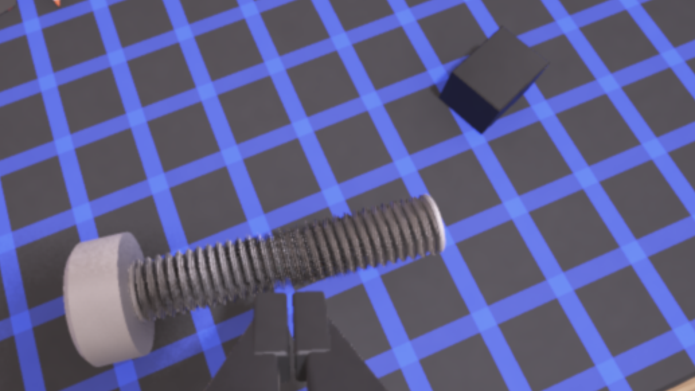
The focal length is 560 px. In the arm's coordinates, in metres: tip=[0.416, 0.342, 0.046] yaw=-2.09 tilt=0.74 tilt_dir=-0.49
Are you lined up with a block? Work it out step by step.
Block: pixel (492, 79)
Going straight down, the gripper lands at: (294, 318)
Error right in the picture: about 0.072 m
Error up in the picture: about 0.075 m
Picture right, in the arm's axes = (cos(yaw), sin(yaw)) = (cos(-2.09), sin(-2.09)) = (-0.496, -0.868)
Picture up, in the arm's axes = (-sin(yaw), cos(yaw)) = (0.868, -0.496)
Move = error right * picture right + error up * picture up = 0.072 * (-0.496, -0.868) + 0.075 * (0.868, -0.496) = (0.029, -0.100) m
Target = tip + move = (0.416, 0.342) + (0.029, -0.100) = (0.445, 0.242) m
Distance to move = sqrt(0.029^2 + (-0.100)^2) = 0.104 m
Lined up (within 0.02 m)? 0.104 >= 0.02, so no
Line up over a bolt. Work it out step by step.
Bolt: pixel (180, 282)
Going straight down, the gripper lands at: (294, 318)
Error right in the picture: about -0.032 m
Error up in the picture: about 0.009 m
Picture right, in the arm's axes = (cos(yaw), sin(yaw)) = (cos(-2.09), sin(-2.09)) = (-0.496, -0.868)
Picture up, in the arm's axes = (-sin(yaw), cos(yaw)) = (0.868, -0.496)
Move = error right * picture right + error up * picture up = -0.032 * (-0.496, -0.868) + 0.009 * (0.868, -0.496) = (0.024, 0.023) m
Target = tip + move = (0.416, 0.342) + (0.024, 0.023) = (0.440, 0.365) m
Distance to move = sqrt(0.024^2 + 0.023^2) = 0.033 m
Lined up to begin with (within 0.02 m)? 0.033 >= 0.02, so no
